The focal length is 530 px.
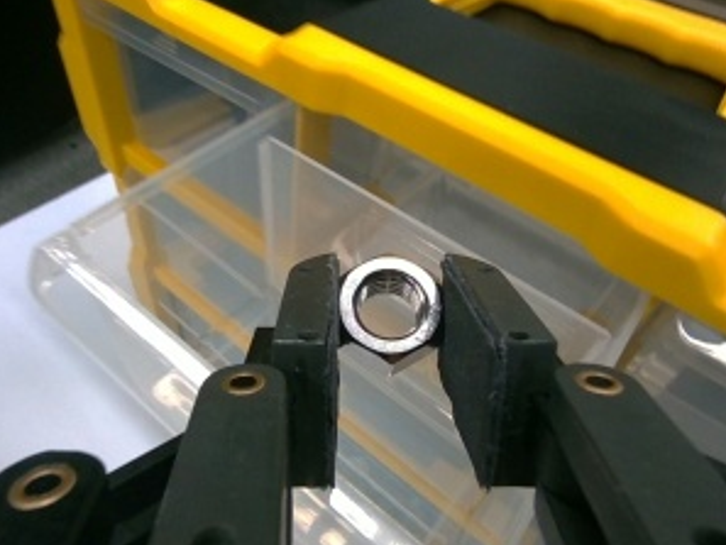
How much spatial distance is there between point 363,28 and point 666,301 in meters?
0.12

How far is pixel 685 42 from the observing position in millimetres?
202

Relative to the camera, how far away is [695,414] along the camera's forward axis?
15.0 centimetres

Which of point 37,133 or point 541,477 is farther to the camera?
point 37,133

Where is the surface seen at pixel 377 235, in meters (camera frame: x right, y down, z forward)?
(0.004, -0.011, 0.156)

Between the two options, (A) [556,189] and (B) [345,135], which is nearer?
(A) [556,189]

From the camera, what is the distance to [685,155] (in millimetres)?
136

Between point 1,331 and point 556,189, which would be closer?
point 556,189

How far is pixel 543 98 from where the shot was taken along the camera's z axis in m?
0.15

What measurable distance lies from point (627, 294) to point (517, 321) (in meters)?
0.07

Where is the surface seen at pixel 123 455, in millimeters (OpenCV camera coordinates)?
(-172, 132, 376)

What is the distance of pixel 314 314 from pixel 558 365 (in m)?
0.04

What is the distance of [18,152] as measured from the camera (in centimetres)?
138.2

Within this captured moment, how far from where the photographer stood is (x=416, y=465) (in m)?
0.26

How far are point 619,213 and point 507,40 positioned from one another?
3.19 inches

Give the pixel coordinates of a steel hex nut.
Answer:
(389,306)

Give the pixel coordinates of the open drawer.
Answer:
(233, 255)

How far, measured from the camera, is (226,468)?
0.06 m

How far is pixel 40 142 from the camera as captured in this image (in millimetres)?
1424
